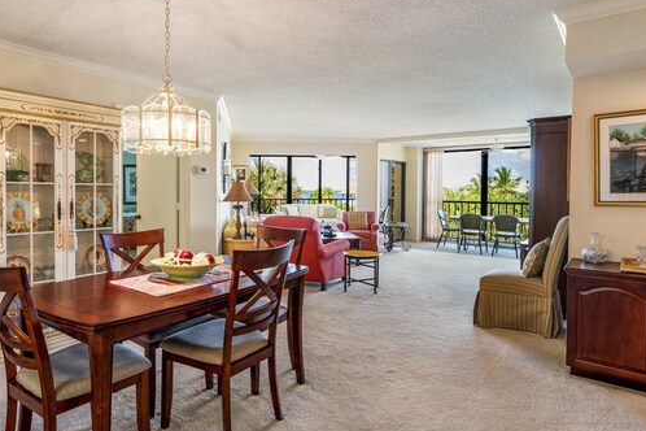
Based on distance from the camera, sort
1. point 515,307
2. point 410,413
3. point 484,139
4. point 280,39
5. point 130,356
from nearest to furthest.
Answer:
point 130,356, point 410,413, point 280,39, point 515,307, point 484,139

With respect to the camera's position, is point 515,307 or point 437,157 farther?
point 437,157

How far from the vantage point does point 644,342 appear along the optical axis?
2.73m

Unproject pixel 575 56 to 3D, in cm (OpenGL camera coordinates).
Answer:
(162, 103, -276)

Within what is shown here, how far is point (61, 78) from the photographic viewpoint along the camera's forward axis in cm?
335

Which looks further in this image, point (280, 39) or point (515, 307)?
point (515, 307)

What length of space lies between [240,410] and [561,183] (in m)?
3.89

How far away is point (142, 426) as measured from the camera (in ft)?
6.36

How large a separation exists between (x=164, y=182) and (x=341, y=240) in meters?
2.47

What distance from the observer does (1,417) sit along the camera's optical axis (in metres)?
2.19

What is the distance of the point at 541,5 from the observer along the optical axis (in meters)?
2.63

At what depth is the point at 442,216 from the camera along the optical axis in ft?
30.5

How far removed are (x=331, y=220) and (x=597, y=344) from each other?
608 centimetres

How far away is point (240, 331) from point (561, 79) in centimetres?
416

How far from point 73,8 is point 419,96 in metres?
3.87

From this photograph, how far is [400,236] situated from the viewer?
10217 millimetres

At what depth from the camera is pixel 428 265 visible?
23.4ft

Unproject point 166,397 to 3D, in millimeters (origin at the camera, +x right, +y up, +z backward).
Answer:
(-854, -989, -2210)

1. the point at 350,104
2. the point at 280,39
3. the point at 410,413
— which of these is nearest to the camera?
the point at 410,413

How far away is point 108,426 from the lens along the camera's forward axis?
1686 mm

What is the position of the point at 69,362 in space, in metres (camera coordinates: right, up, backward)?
(-1.19, -0.69, -1.85)

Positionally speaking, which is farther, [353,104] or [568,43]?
[353,104]

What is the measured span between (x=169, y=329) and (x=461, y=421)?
1.72 metres
